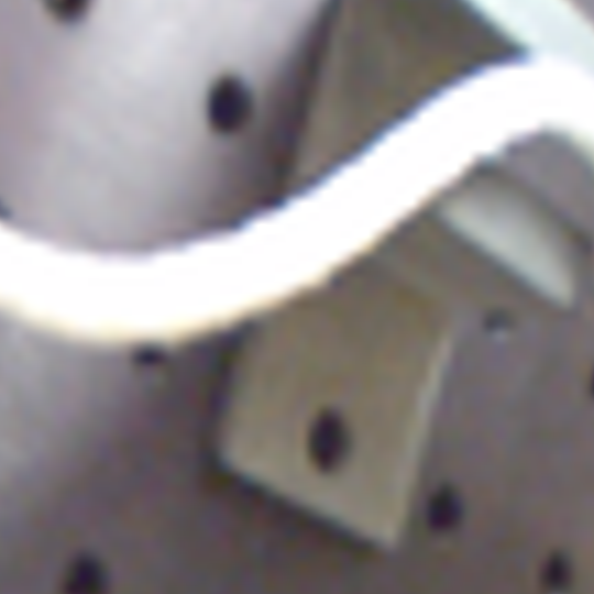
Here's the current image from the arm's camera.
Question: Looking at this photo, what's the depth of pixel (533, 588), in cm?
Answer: That's 17.3 cm.

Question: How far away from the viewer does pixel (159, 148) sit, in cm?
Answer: I'd estimate 14.1 cm.

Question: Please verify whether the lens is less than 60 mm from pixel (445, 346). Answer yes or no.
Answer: no

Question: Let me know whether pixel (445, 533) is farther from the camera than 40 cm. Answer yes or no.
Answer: no

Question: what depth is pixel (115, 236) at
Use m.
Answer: Looks like 0.138 m.

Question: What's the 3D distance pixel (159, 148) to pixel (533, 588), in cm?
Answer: About 7.8 cm, straight-line.

